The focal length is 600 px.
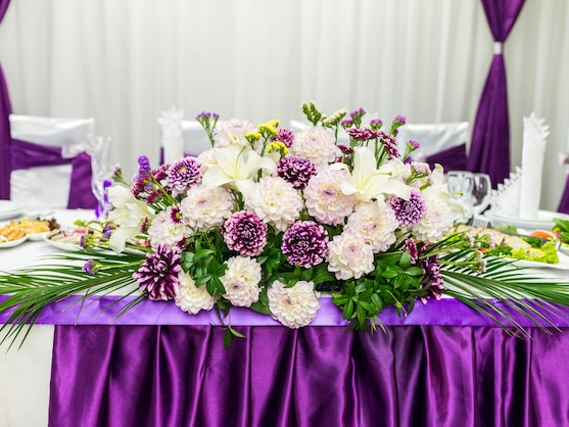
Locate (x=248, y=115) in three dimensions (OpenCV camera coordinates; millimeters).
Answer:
(-219, -597, 3659)

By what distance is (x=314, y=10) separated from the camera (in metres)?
3.60

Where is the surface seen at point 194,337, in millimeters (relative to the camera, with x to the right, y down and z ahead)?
(-157, 217, 1045)

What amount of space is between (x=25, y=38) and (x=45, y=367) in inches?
115

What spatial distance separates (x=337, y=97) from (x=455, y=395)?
2.80 m

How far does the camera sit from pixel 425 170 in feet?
3.43

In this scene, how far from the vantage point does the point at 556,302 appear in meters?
1.04

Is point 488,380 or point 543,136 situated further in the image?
point 543,136

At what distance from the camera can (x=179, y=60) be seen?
356 centimetres

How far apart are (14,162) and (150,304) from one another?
6.54ft

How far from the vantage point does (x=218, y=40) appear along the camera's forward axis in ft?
11.7

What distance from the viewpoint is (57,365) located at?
3.39ft

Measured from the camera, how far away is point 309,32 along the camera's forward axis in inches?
142

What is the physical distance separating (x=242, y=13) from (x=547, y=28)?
1901mm

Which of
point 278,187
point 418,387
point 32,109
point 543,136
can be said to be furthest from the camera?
point 32,109

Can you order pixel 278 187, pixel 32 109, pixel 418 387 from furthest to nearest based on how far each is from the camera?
pixel 32 109
pixel 418 387
pixel 278 187

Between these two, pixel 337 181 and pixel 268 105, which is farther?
pixel 268 105

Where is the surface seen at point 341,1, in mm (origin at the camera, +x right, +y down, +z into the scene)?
(345, -1278, 3605)

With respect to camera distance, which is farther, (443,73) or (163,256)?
(443,73)

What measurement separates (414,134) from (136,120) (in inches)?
65.1

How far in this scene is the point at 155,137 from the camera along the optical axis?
11.9 ft

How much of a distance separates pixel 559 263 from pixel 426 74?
8.68ft

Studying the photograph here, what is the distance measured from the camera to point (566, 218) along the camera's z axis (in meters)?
1.95
